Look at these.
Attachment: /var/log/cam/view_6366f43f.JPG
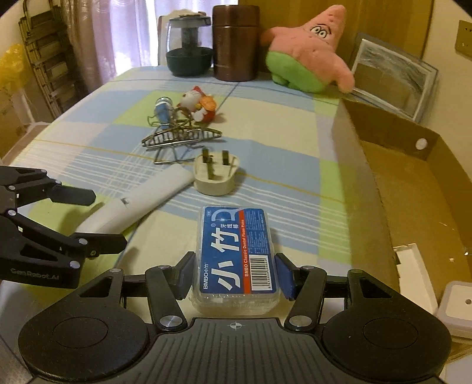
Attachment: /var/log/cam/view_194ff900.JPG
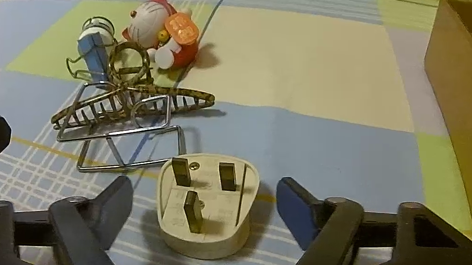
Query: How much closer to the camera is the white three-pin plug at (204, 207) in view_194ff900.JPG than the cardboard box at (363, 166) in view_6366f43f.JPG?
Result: 26 millimetres
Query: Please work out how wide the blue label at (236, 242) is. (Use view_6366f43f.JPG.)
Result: 41 millimetres
